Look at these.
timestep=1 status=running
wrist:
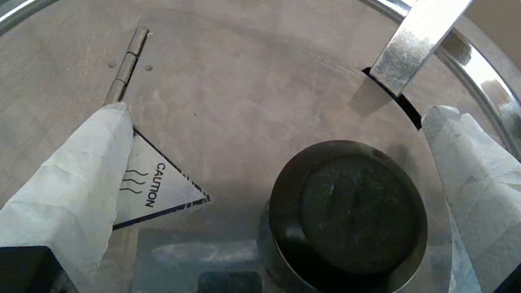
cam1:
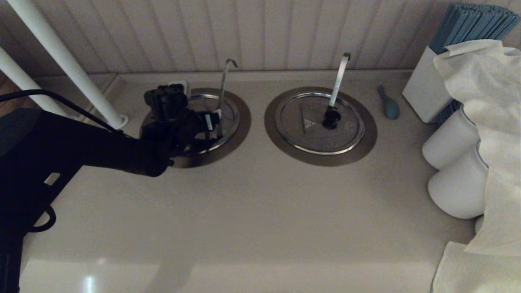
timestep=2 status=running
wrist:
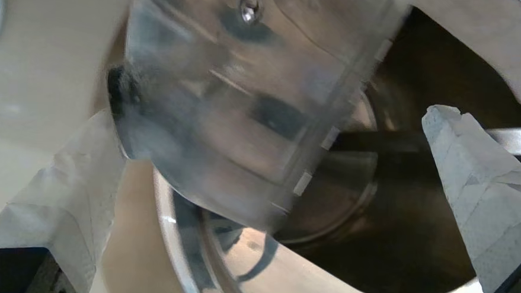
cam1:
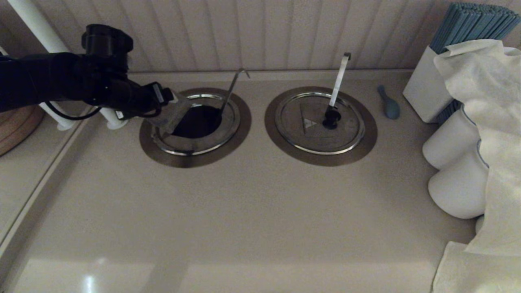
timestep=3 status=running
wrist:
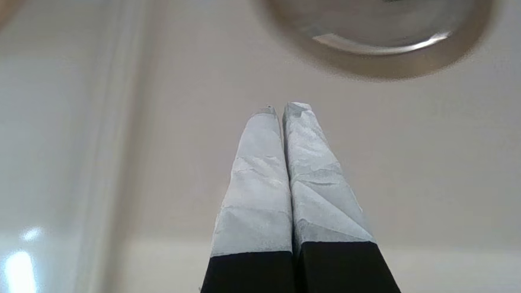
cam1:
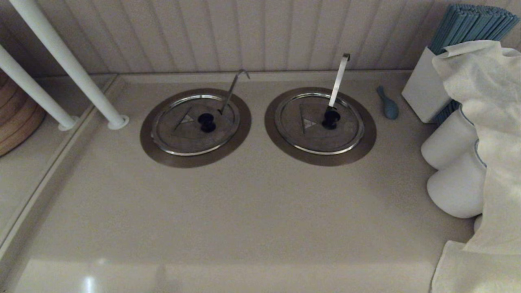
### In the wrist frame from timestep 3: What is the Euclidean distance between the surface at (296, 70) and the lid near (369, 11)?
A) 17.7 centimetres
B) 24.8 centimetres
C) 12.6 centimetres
C

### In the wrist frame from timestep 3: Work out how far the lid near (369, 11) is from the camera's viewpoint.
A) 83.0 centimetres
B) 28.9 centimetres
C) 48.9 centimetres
C

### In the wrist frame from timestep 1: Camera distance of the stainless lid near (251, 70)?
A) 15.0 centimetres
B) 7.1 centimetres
A

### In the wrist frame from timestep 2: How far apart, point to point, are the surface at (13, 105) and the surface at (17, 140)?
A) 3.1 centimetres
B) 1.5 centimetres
B

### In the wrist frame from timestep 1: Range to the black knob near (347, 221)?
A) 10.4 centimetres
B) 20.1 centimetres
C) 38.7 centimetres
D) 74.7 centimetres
A

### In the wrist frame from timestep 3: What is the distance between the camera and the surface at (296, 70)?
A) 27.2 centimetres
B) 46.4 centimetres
B

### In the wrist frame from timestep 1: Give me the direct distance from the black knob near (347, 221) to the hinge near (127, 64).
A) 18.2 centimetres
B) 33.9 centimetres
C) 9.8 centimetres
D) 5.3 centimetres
C

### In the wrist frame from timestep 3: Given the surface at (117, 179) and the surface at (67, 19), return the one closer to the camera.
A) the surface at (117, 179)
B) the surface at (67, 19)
A

